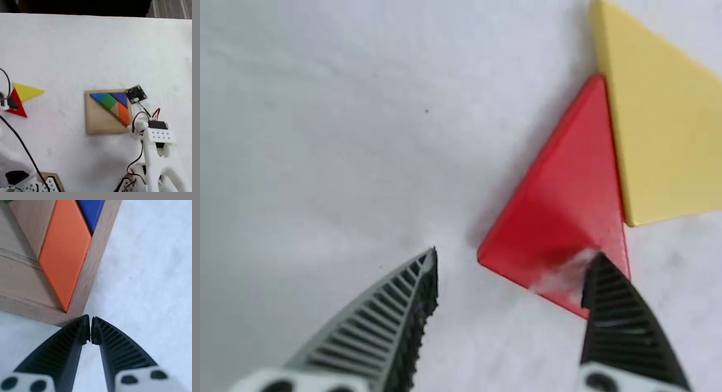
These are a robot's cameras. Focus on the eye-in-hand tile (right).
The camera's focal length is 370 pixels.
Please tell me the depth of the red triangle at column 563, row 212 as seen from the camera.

It's 11.1 cm away.

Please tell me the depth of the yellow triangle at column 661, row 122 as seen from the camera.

It's 9.9 cm away.

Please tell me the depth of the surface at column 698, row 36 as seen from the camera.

It's 9.3 cm away.

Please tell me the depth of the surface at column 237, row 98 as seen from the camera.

It's 10.4 cm away.

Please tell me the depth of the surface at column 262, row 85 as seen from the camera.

It's 10.3 cm away.

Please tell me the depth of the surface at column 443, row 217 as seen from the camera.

It's 11.6 cm away.

